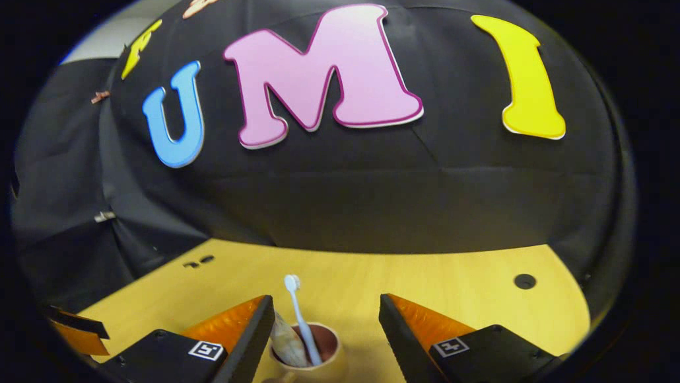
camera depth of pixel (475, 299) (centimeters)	25.0
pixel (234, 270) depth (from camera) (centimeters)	47.3
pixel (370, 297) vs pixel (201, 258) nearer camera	pixel (370, 297)
